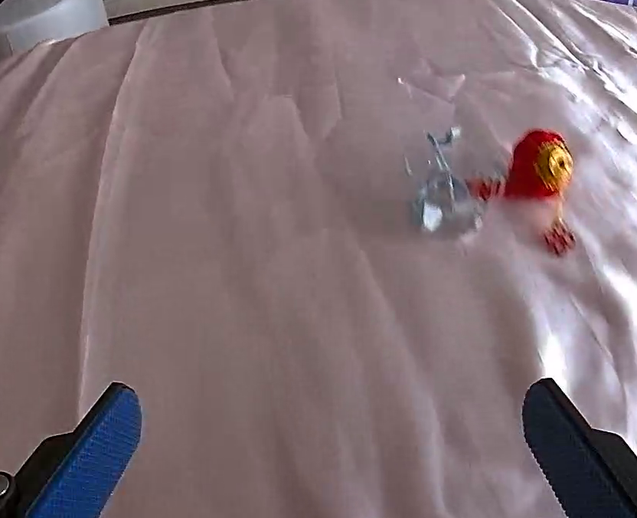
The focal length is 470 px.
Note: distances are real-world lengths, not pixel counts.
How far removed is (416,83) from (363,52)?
5.1 centimetres

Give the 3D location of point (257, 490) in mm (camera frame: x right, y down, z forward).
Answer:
(-22, 82, 153)

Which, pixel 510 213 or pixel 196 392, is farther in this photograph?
pixel 510 213

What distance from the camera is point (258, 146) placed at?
0.26 meters

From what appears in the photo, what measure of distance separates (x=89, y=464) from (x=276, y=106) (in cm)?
23.9

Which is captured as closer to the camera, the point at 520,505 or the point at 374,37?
the point at 520,505

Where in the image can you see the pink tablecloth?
(212, 235)

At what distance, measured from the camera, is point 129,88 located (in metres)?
0.29

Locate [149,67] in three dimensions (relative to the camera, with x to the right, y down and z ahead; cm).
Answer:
(-12.5, -13.9, 31.1)

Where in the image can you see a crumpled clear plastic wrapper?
[442, 201]

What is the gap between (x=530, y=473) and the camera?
151 mm

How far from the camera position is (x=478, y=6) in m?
0.37

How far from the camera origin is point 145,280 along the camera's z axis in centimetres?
20.5

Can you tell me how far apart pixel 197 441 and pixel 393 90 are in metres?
0.23

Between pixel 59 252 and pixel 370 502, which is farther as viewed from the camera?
pixel 59 252

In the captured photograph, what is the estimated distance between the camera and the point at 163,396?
0.570ft

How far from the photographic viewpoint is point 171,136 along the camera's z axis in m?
0.26

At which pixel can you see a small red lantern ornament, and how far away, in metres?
[539,166], 0.211 metres

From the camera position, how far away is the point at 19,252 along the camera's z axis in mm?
217

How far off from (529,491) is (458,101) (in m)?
0.23
